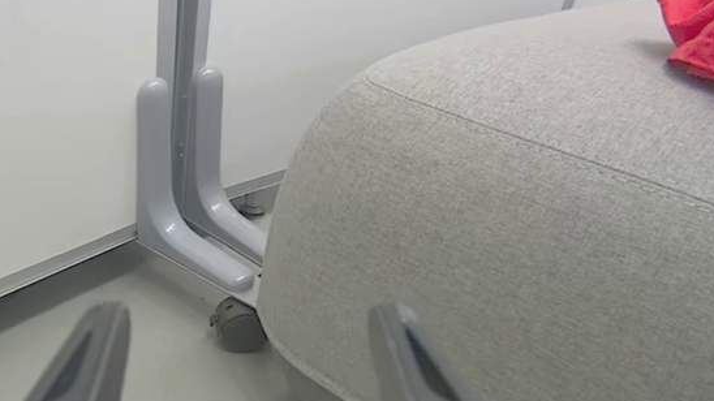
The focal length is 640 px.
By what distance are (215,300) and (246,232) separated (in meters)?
0.09

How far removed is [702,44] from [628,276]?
0.17 m

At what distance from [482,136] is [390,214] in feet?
0.23

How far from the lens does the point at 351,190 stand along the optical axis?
42.0 cm

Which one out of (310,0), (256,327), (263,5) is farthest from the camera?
(310,0)

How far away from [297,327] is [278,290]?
0.108 feet

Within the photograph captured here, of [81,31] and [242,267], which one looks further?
[242,267]

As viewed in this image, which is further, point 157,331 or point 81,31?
point 157,331

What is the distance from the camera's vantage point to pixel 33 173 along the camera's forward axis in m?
0.55

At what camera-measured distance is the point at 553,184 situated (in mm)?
357

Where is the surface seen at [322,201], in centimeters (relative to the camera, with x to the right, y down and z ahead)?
(-2.4, 0.1, 43.9)

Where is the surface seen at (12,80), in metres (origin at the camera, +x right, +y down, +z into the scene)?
(-0.282, -0.101, 0.504)

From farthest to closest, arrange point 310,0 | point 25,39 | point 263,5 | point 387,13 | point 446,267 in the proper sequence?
point 387,13
point 310,0
point 263,5
point 25,39
point 446,267

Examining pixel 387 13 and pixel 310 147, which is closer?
pixel 310 147

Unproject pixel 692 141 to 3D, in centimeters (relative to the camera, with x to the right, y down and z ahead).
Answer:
(17.2, -2.9, 35.8)

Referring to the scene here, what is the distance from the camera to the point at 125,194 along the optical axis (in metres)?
0.67

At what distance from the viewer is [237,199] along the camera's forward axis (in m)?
0.86

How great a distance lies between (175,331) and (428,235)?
1.258 ft

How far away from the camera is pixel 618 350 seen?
337mm

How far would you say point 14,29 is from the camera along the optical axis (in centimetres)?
49.2

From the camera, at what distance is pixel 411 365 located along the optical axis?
85 millimetres

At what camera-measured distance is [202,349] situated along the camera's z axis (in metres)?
0.65

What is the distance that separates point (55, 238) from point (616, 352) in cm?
50.8
